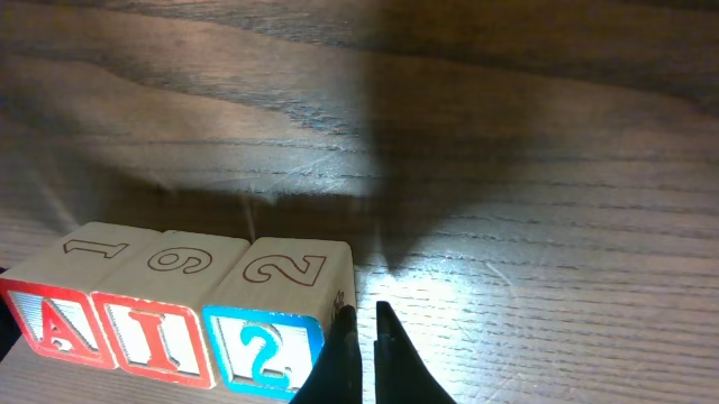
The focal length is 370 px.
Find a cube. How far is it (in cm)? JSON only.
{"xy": [148, 296], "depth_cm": 8.8}
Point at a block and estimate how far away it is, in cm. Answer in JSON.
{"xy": [48, 284], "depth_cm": 9.3}
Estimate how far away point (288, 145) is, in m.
0.094
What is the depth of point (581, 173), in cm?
8.3
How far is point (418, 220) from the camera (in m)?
0.097
